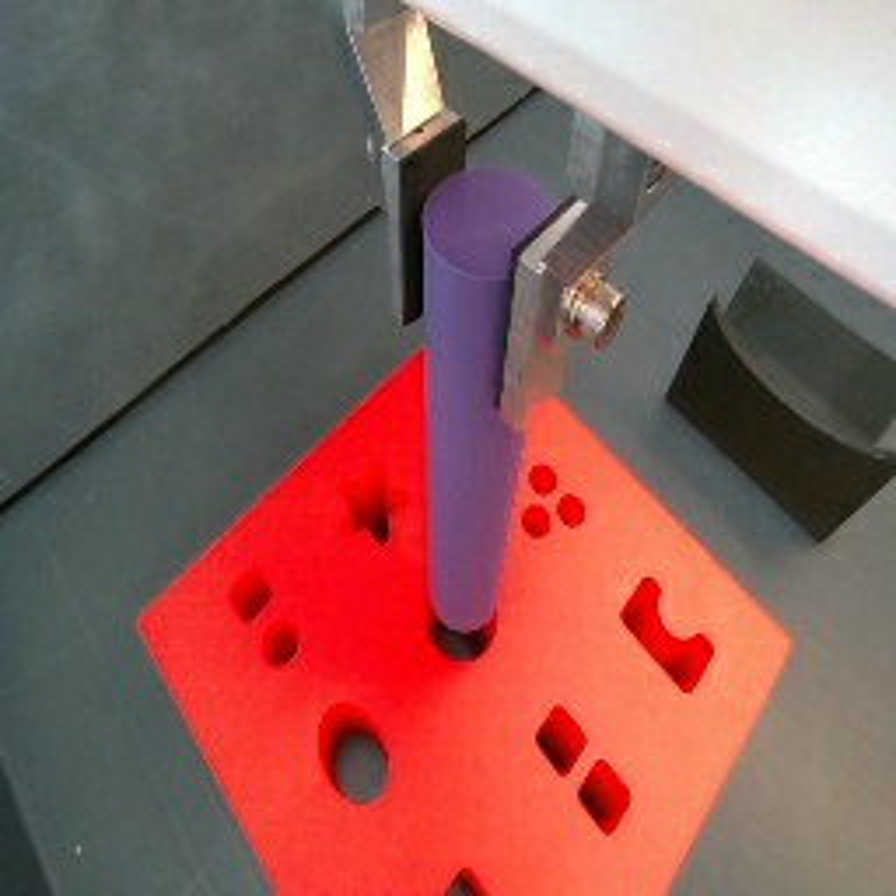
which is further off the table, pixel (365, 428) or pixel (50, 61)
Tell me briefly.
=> The one that's higher is pixel (50, 61).
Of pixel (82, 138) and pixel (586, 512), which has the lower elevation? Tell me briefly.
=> The one that's lower is pixel (586, 512).
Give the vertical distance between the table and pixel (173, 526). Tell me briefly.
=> Measured up from the table, pixel (173, 526) is at 0.0 centimetres.
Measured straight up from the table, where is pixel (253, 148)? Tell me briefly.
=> Pixel (253, 148) is 6.1 centimetres above the table.
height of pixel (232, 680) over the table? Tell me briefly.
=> Measured up from the table, pixel (232, 680) is at 4.9 centimetres.
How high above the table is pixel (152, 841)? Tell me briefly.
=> Relative to the table, the height of pixel (152, 841) is 0.0 centimetres.
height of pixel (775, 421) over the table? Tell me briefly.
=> Pixel (775, 421) is 4.2 centimetres above the table.
